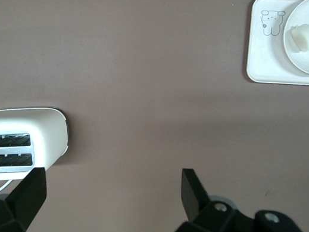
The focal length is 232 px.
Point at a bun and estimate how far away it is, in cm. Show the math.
Pixel: (303, 37)
Opposite edges: (301, 25), (307, 50)
Size in pixels = sqrt((307 - 301)**2 + (50 - 25)**2) = 26 px
Actual size ~ 6.6 cm
Depth = focal length * actual size / size in pixels = 232 * 6.6 / 26 = 58.9 cm
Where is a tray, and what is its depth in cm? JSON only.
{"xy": [265, 59], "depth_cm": 60.1}
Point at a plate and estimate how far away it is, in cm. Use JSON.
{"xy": [308, 56], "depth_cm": 59.9}
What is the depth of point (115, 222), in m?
0.637
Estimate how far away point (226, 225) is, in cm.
9.2
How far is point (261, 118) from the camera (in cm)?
61.3
